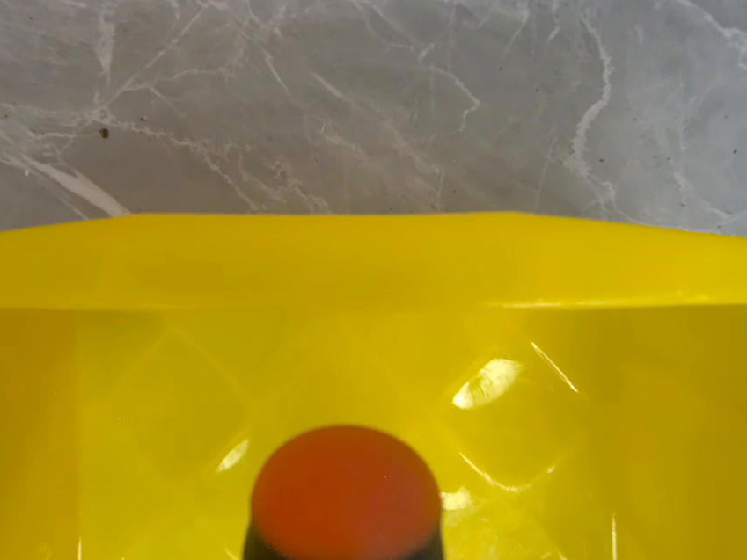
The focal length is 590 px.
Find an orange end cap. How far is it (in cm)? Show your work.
Position in the image: (344, 494)
Endpoints: (251, 496), (441, 501)
Size in the image = sqrt((441 - 251)^2 + (501 - 496)^2) = 190 px
Real size: about 2.1 cm
Distance from the camera = focal length * real size / size in the image = 590 * 2.1 / 190 = 6.5 cm
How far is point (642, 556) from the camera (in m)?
0.152
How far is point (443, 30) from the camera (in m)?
0.173
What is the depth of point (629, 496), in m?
0.159
